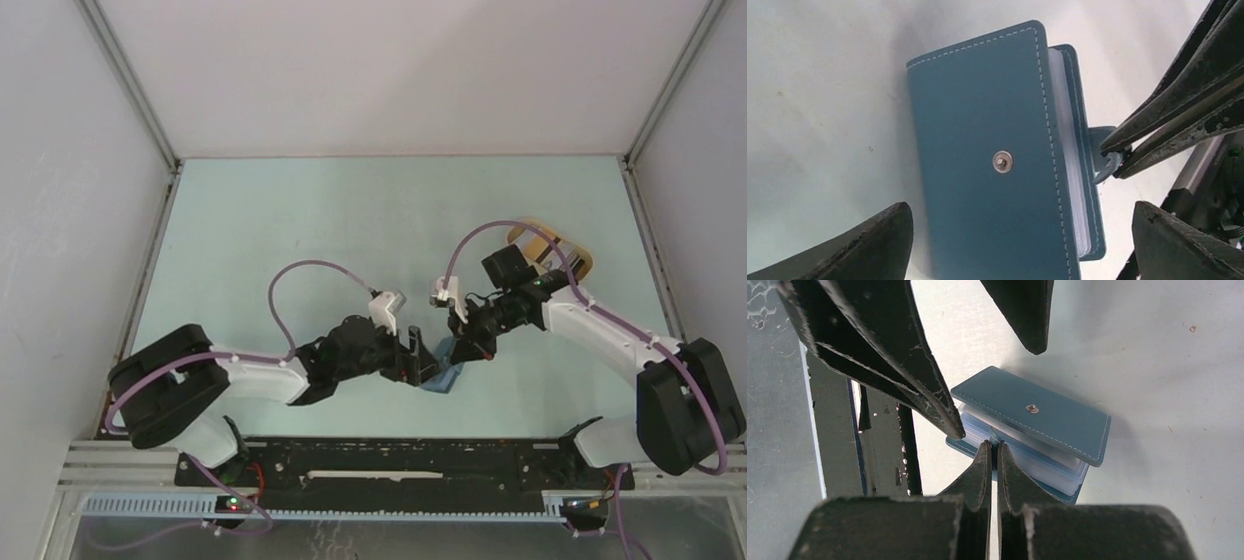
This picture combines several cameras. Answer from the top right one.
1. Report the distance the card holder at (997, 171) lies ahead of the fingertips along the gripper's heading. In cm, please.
2
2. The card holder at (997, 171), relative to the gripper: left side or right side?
left
